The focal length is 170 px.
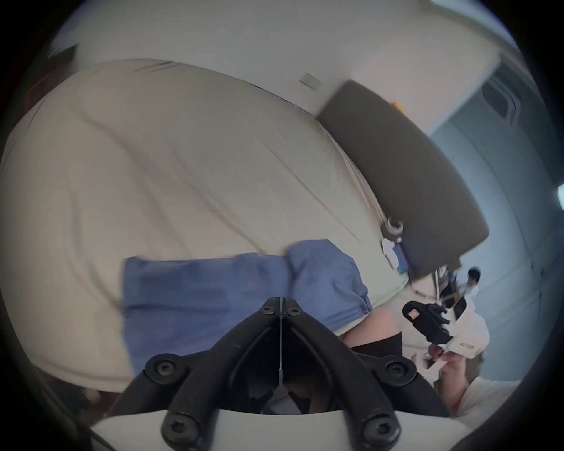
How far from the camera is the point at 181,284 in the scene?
0.194m

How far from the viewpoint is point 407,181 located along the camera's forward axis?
715 mm

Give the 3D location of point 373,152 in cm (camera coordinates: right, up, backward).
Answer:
(56.6, 46.0, -87.8)

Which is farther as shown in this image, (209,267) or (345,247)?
(345,247)

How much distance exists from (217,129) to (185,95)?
27.9 centimetres

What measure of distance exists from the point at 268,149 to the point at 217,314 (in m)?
0.482

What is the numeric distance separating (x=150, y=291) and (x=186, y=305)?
0.052 m

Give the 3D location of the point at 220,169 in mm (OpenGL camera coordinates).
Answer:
(-139, 126, -345)

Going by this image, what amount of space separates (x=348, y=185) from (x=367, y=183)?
11.05 inches

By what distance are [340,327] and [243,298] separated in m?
0.215

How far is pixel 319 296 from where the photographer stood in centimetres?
29.5

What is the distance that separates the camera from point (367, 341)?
287mm

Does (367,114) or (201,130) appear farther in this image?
(367,114)

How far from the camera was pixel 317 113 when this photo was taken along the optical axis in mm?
1274

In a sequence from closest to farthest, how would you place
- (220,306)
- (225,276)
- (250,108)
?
(220,306), (225,276), (250,108)

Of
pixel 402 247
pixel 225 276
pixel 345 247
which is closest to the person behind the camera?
pixel 225 276

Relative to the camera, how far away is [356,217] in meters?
0.601

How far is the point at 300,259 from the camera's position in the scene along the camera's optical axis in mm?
329

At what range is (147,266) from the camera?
6.95 inches

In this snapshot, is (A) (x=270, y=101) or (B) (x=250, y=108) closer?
(B) (x=250, y=108)

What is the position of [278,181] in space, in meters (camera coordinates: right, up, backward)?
(-0.010, 0.119, -0.437)

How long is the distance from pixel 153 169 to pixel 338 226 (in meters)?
0.495

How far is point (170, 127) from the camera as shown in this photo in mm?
321
